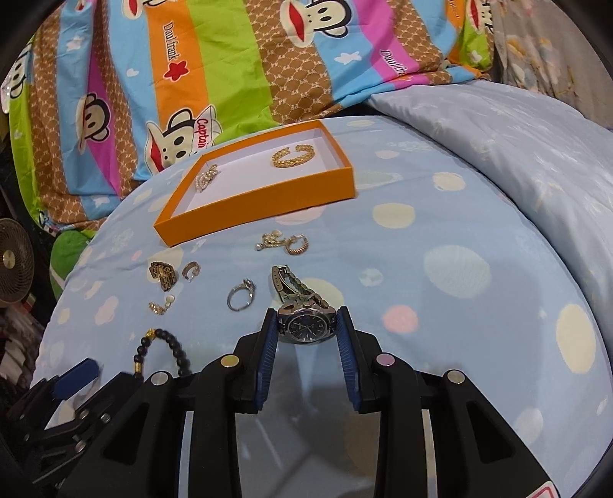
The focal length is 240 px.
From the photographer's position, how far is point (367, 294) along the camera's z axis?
14.3cm

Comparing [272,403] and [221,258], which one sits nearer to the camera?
[272,403]

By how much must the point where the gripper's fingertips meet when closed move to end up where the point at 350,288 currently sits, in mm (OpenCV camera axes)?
(26, -17, 20)

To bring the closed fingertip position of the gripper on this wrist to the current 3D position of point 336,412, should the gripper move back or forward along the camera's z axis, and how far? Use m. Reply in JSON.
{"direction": "back", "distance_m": 0.029}

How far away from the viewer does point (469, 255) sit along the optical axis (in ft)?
0.47

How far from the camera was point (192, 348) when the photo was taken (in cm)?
14.2

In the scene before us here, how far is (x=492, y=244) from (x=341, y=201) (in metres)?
0.14

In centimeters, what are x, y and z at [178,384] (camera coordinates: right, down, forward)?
(-4.7, 4.5, 6.7)

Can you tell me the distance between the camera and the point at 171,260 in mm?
215

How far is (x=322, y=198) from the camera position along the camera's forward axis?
0.21 metres

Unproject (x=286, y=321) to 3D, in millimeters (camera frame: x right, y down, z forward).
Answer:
(-11, 33, 120)

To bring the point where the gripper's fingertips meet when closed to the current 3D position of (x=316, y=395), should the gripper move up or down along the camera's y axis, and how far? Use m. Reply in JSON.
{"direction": "down", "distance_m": 0.035}

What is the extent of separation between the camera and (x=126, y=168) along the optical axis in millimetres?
475

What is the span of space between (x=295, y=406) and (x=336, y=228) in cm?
13.5

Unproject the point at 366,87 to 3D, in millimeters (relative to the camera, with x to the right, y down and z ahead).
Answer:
(133, -387, 428)

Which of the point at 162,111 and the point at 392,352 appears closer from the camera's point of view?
the point at 392,352

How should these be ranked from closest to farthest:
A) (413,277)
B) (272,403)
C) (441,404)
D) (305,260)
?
(441,404) < (272,403) < (413,277) < (305,260)

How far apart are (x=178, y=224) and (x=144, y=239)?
0.10m

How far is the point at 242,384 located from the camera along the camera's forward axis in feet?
0.23

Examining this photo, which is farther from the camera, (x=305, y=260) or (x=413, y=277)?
(x=305, y=260)

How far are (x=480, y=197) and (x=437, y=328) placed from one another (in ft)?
0.49

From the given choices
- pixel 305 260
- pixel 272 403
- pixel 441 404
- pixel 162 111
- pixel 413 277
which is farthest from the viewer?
pixel 162 111

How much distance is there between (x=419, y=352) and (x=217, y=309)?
0.14m

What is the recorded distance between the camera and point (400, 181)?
0.22 m

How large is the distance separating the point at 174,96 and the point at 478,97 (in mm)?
698

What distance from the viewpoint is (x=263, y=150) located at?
361mm

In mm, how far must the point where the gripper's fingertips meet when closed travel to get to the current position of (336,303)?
23
